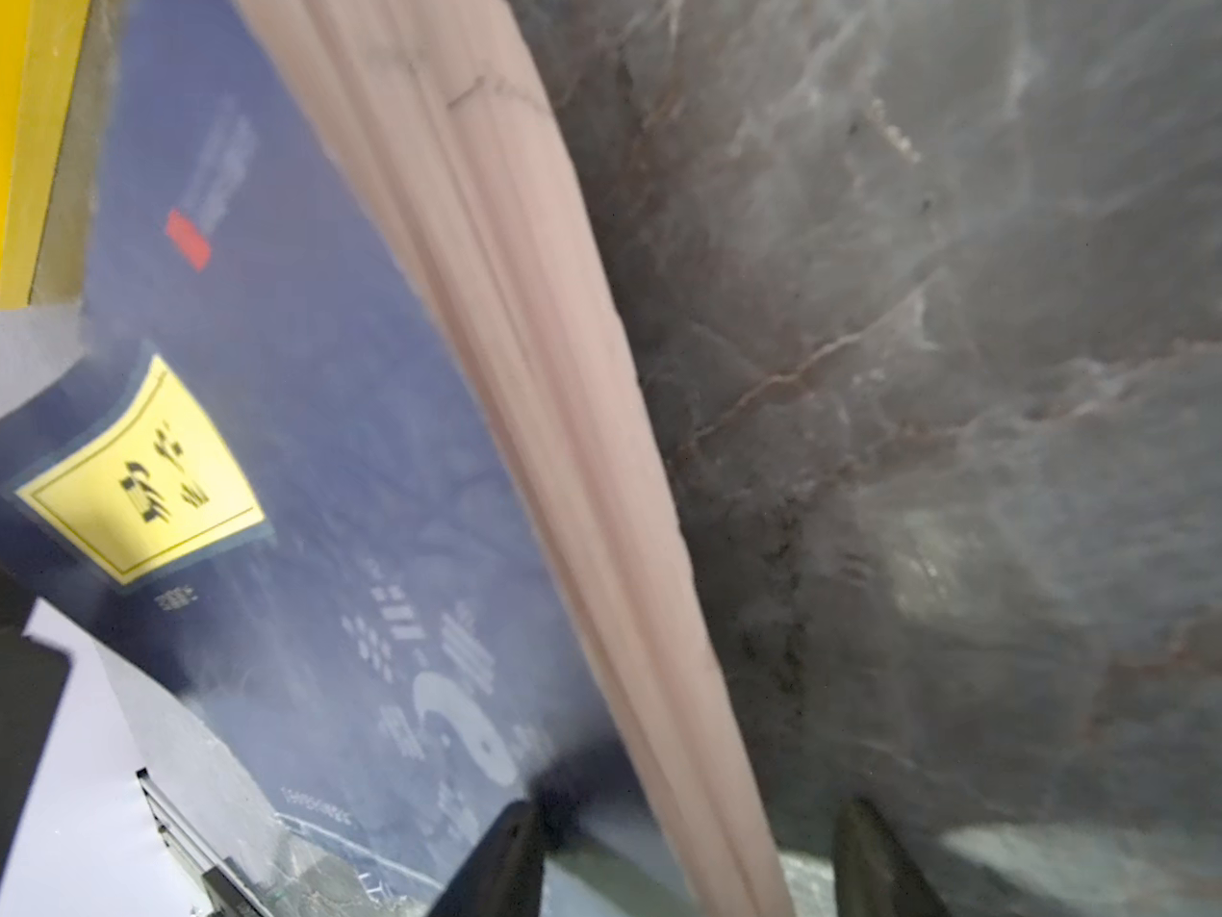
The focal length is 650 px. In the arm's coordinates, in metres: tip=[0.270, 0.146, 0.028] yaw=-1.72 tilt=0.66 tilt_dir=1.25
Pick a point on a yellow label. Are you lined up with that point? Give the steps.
Yellow label: at (147, 495)
Going straight down, the gripper lands at: (679, 838)
Offset right in the image ≈ -0.120 m
Offset up in the image ≈ 0.029 m
Image right, in the arm's axes = (cos(yaw), sin(yaw)) = (cos(-1.72), sin(-1.72)) = (-0.149, -0.989)
Image up, in the arm's axes = (-sin(yaw), cos(yaw)) = (0.989, -0.149)
Move = offset right · image right + offset up · image up = -0.120 · (-0.149, -0.989) + 0.029 · (0.989, -0.149) = (0.047, 0.114) m
Goal = tip + move = (0.270, 0.146) + (0.047, 0.114) = (0.317, 0.260) m
Distance to move = √(0.047² + 0.114²) = 0.123 m
Lined up (within 0.02 m)? 0.123 ≥ 0.02, so no
